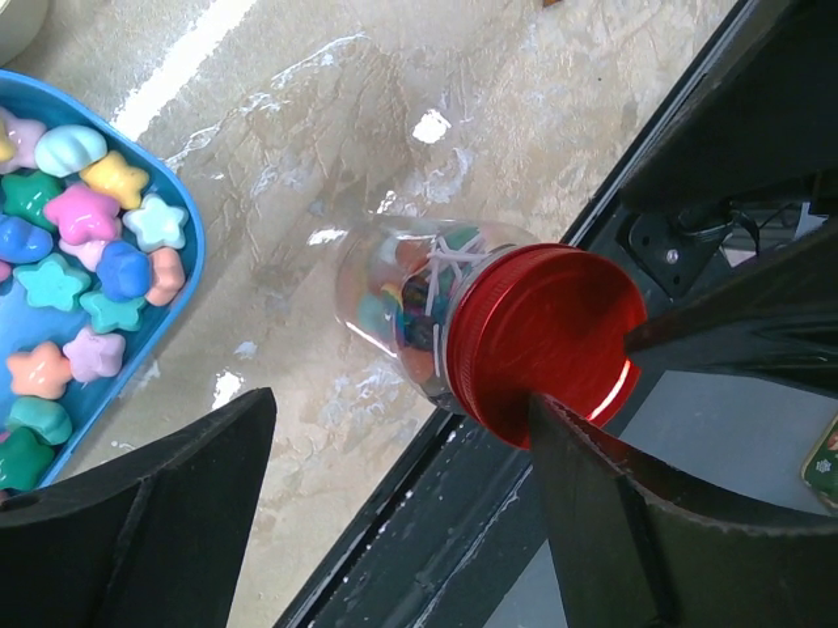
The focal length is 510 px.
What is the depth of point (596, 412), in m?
0.161
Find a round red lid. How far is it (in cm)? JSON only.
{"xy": [540, 326], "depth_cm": 14.7}
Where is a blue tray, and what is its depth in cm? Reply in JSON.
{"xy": [28, 326], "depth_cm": 20.4}
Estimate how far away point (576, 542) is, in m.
0.102
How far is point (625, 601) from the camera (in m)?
0.079
